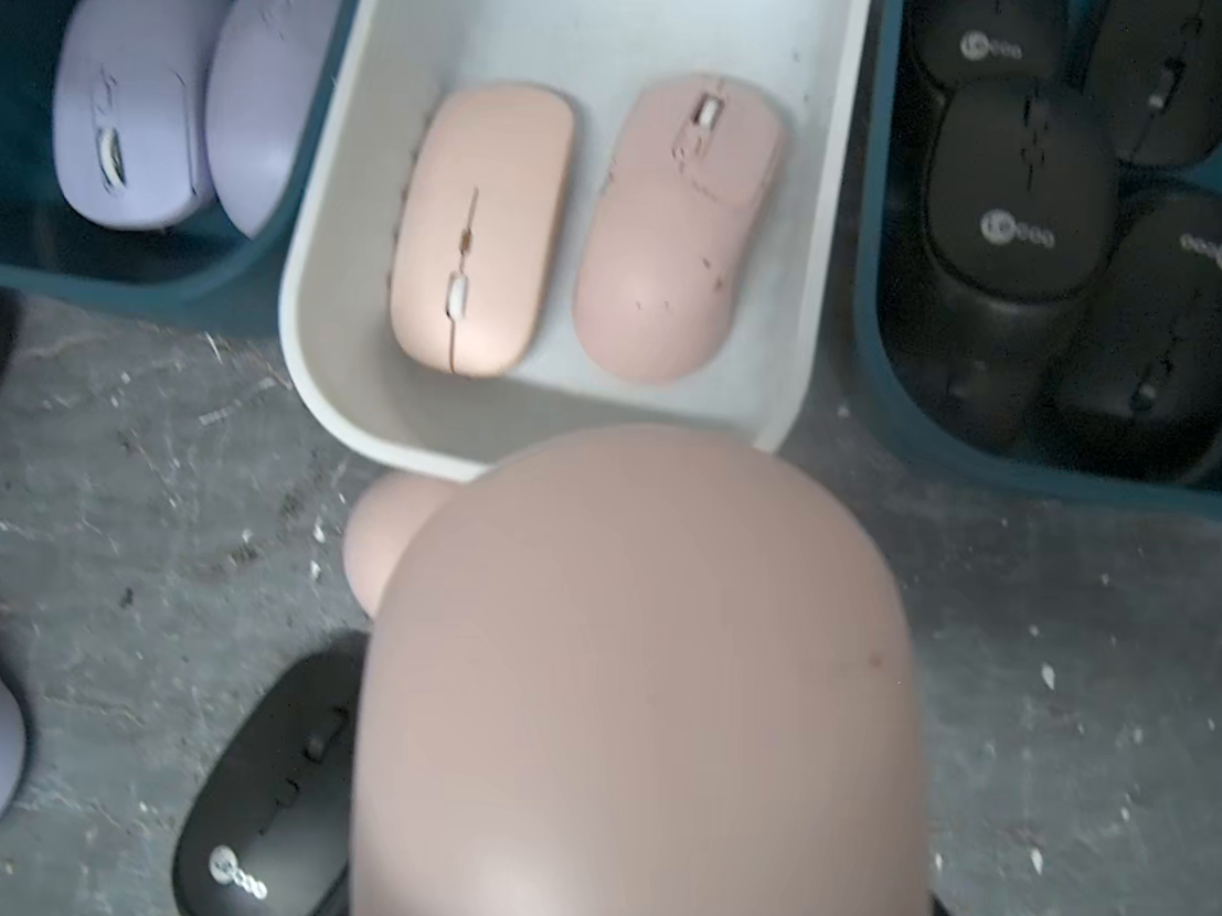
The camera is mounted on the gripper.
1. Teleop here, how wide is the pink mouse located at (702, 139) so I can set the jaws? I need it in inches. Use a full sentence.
The pink mouse located at (702, 139) is approximately 2.1 inches in width.
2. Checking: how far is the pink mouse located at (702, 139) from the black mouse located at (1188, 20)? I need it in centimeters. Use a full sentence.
Measured point to point, the pink mouse located at (702, 139) and the black mouse located at (1188, 20) are 17.5 centimeters apart.
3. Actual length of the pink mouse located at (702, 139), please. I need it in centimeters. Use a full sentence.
Along its longest axis, the pink mouse located at (702, 139) measures 11.1 centimeters.
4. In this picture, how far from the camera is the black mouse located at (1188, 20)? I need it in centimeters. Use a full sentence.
Relative to the camera, the black mouse located at (1188, 20) sits at a depth of 26.0 centimeters.
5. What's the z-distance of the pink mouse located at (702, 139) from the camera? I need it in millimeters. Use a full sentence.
The pink mouse located at (702, 139) has a depth from the camera of 258 millimeters.
